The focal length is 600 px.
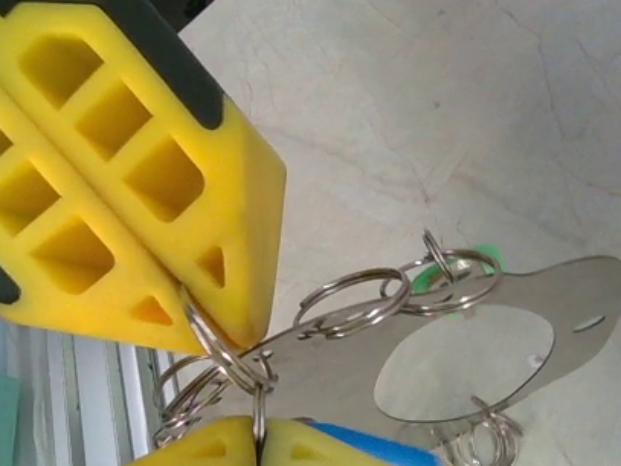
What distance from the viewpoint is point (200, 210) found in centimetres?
9.0

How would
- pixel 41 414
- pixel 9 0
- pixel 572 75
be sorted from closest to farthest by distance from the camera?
1. pixel 9 0
2. pixel 572 75
3. pixel 41 414

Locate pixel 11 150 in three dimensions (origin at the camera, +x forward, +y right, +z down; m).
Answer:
(0.087, -0.046, -0.013)

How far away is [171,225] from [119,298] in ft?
0.047

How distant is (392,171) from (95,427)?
0.675 ft

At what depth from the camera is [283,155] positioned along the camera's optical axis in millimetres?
338

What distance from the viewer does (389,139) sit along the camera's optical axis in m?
0.319

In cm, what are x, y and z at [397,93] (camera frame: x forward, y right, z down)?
(32.8, 4.6, -7.5)

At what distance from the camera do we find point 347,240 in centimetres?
30.4

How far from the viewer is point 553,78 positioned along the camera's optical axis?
11.89 inches

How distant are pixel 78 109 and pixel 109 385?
26.2cm

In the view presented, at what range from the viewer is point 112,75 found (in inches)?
3.41

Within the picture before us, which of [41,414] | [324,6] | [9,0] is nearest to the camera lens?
[9,0]

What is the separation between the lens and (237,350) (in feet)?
0.326

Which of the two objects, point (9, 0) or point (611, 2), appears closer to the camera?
point (9, 0)

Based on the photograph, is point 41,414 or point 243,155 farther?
point 41,414

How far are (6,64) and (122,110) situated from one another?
0.019 m

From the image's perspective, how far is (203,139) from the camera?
0.293 feet

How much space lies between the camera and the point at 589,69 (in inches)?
11.71

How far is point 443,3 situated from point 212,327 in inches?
11.81

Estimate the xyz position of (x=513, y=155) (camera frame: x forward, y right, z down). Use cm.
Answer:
(29.3, 9.5, -3.7)

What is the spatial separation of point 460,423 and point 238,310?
0.594 ft
